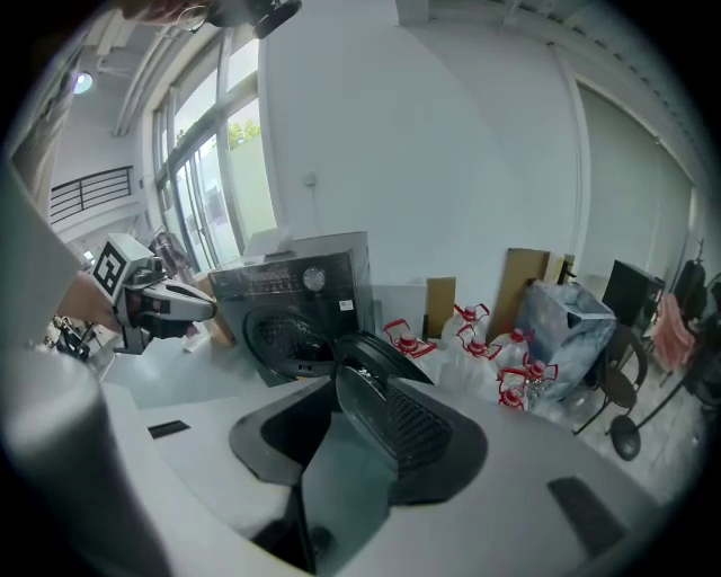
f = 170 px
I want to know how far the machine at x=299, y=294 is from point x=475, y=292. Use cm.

I get 121.5 centimeters.

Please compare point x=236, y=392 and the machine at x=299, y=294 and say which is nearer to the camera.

It's the machine at x=299, y=294.

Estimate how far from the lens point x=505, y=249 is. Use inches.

About 36.7 inches from the camera.

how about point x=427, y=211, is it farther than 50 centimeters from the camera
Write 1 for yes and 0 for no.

1

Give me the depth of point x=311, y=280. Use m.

Estimated at 0.459 meters.

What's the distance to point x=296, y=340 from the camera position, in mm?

It's roughly 704 millimeters from the lens.

